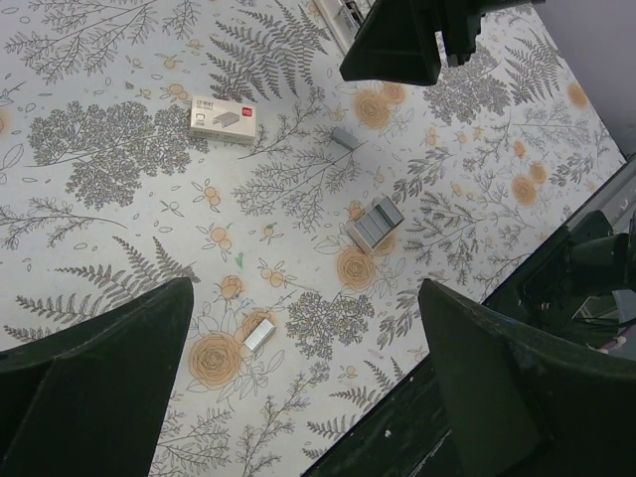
The camera is separated from the tiny silvery strip near (265, 328) by 32 centimeters.
The box near (220, 119) is approximately 3 centimeters in width.
The 3D distance between the box near (220, 119) and the tiny silvery strip near (265, 328) comes to 18 centimeters.
Measured along its longest side, the box near (220, 119) is about 5 centimeters.
Along the camera's viewing axis, the box near (220, 119) is 33 centimeters out.
